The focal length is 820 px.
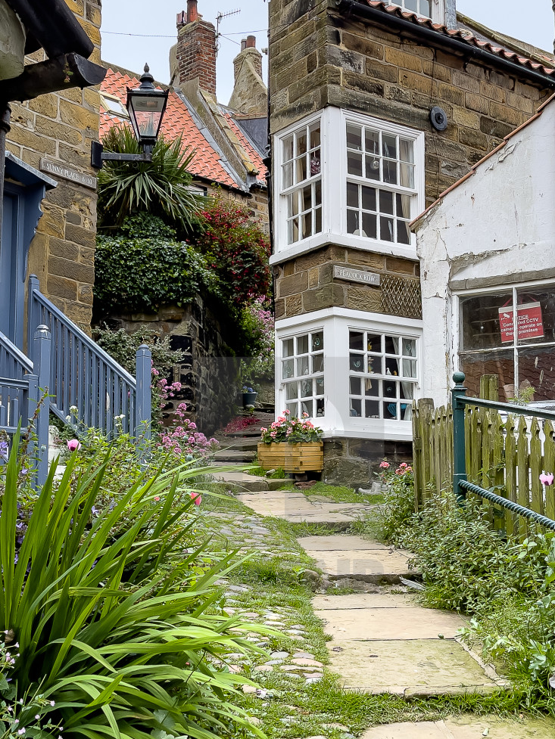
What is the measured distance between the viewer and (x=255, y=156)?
2096 centimetres

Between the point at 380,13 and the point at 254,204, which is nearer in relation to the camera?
the point at 380,13

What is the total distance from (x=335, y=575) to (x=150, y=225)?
881 centimetres

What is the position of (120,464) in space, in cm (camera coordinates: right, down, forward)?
(-84, 52, 442)

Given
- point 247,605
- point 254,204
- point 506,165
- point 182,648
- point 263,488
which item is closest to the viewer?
point 182,648

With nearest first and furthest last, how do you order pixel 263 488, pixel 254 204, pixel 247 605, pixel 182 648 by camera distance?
1. pixel 182 648
2. pixel 247 605
3. pixel 263 488
4. pixel 254 204

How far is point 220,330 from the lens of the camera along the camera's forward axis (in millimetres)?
14889

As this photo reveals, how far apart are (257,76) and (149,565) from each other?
2418cm

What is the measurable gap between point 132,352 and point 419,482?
6.44 meters

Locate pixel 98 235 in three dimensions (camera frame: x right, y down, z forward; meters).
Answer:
(-2.72, -2.01, 12.74)

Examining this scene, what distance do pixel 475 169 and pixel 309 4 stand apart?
4.21m

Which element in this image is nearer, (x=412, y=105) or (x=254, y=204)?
(x=412, y=105)

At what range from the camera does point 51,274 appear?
9.94 m

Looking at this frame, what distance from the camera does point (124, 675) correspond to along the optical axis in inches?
87.7

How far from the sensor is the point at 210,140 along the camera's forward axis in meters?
20.1

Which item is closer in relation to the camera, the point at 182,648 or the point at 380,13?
the point at 182,648

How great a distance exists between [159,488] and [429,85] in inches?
392

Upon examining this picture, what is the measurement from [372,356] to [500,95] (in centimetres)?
469

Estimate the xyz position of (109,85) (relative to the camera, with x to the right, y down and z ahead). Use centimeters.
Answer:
(-378, -637, 1919)

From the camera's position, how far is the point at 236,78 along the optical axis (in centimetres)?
2585

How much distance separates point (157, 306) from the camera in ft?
40.0

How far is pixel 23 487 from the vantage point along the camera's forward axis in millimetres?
3521

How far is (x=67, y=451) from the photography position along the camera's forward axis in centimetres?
563
